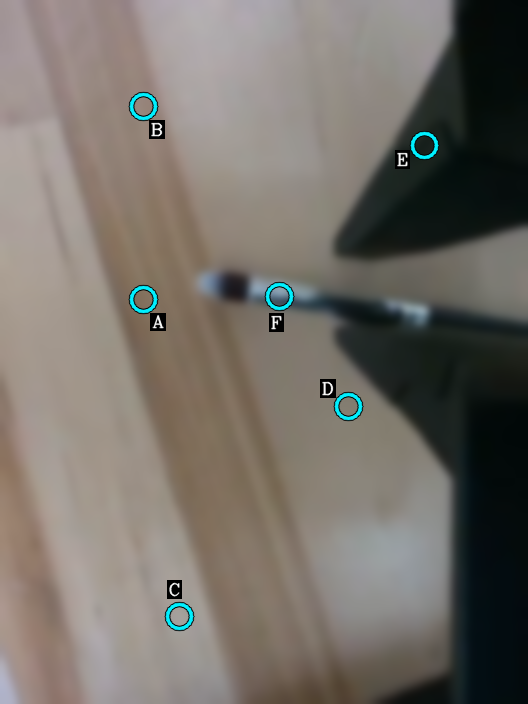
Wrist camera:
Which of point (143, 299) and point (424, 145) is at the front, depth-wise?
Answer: point (424, 145)
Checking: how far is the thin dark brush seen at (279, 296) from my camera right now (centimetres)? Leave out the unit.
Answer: 11.1
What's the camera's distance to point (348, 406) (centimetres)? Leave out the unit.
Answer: 11.7
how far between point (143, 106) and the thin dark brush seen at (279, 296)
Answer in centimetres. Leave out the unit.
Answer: 5.2
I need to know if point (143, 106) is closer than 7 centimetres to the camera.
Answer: No.
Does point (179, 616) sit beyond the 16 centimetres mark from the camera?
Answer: No.
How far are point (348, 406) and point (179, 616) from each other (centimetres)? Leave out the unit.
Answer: 6.6
